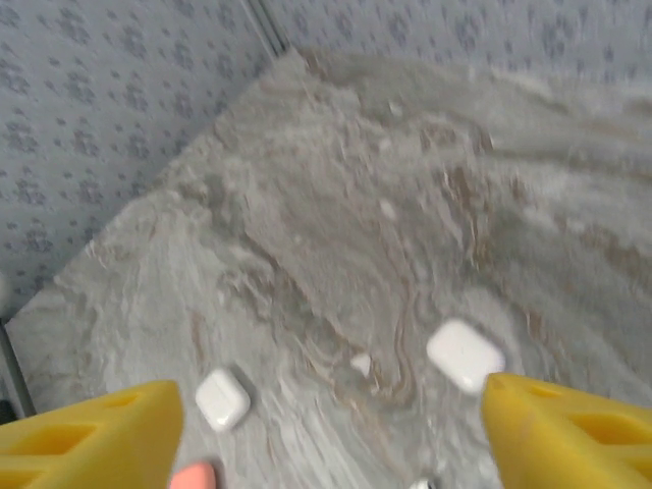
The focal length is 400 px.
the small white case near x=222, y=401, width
Just about 4.5 centimetres.
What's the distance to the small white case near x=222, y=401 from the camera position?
Looks like 38.0 centimetres.
